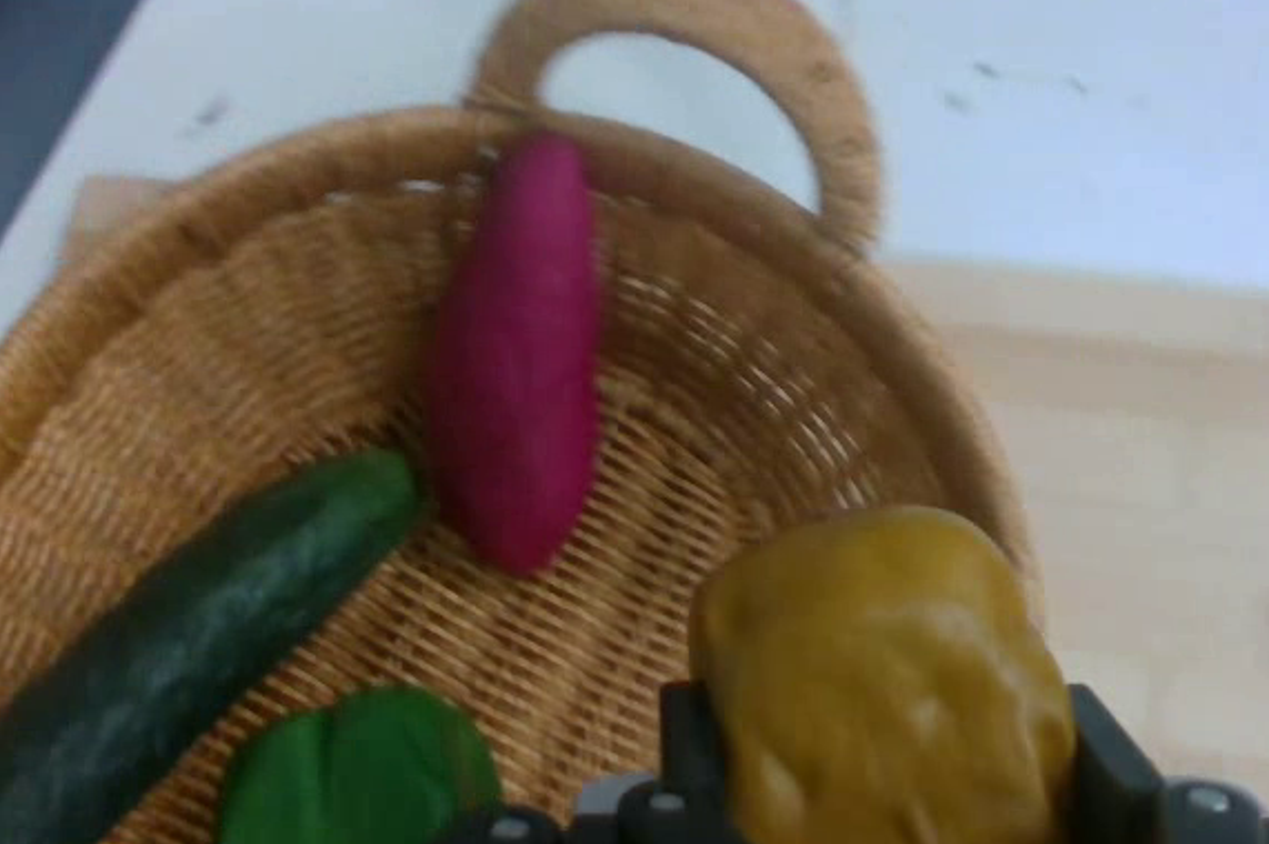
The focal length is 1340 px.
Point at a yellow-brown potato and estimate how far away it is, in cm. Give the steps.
Pixel: (887, 720)
Edge pixels: (728, 749), (1072, 724)
Size in pixels = √((1072 - 728)² + (749 - 724)²) = 345 px
Physical size ≈ 4.1 cm
Depth = focal length × physical size / size in pixels = 1340 × 4.1 / 345 = 15.9 cm
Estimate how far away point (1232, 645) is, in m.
0.376
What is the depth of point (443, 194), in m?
0.358
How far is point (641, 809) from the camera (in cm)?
13.2
